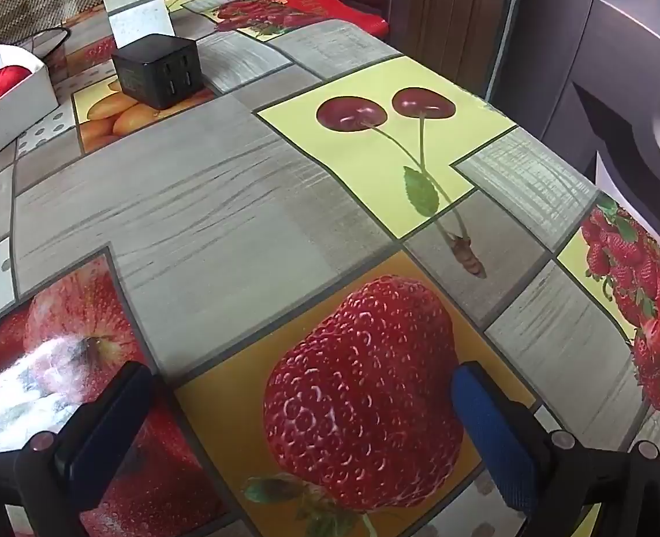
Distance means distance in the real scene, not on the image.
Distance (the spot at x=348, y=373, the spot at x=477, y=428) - 4.5 cm
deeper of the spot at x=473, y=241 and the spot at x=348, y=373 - the spot at x=473, y=241
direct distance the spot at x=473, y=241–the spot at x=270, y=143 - 11.0 cm
